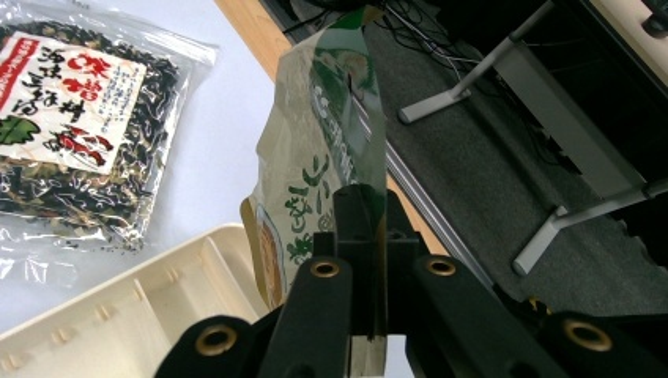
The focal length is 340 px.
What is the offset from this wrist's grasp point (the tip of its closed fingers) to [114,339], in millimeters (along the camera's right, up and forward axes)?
(-165, -101, 130)

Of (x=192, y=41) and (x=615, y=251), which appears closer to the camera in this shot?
(x=192, y=41)

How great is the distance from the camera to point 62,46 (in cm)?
29.7

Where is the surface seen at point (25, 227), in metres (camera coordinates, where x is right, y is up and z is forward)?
(-0.215, -0.027, 0.238)

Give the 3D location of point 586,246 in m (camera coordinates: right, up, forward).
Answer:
(1.214, -0.276, 1.628)

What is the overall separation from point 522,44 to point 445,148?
0.510 metres

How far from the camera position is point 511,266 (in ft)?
4.523

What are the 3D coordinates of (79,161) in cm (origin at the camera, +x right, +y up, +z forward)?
(-19.6, 2.1, 26.2)

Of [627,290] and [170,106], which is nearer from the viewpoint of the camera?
[170,106]

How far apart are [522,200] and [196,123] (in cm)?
159.4

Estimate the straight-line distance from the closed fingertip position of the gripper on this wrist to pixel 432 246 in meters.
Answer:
0.334

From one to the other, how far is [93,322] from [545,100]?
163.1cm

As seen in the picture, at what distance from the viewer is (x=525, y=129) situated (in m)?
1.821

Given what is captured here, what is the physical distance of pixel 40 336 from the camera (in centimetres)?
21.0

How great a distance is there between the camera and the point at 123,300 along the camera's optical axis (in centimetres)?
24.8

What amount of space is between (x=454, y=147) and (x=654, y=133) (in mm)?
838

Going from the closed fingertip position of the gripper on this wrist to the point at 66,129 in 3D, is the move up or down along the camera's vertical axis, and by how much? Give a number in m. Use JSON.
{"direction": "up", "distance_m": 0.053}

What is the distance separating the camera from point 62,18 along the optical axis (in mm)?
315

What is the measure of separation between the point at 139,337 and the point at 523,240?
5.107 ft

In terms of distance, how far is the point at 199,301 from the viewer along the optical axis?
27.5cm

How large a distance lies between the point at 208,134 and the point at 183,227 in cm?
10.0

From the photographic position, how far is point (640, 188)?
4.107ft

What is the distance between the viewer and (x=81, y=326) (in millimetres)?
234

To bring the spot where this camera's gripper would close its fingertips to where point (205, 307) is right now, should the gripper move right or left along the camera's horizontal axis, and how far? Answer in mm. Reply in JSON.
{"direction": "left", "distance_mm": 112}

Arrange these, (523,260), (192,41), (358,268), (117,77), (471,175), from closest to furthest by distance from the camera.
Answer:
(358,268), (117,77), (192,41), (523,260), (471,175)

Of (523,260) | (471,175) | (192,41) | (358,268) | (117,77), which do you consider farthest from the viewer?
(471,175)

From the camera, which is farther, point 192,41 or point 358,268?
point 192,41
